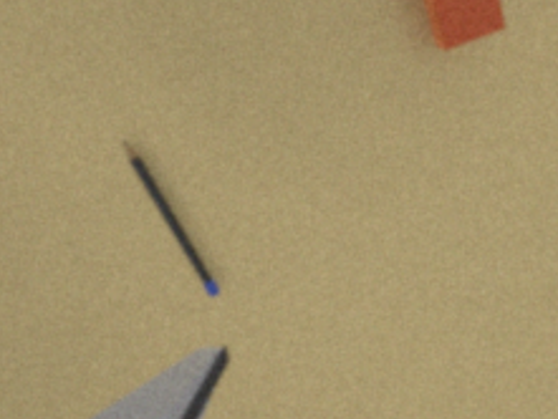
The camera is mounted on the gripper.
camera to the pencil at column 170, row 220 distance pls Depth: 37.1 centimetres.
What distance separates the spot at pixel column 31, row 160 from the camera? Looks like 38.0 centimetres.
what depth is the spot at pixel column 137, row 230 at 38.5 centimetres.
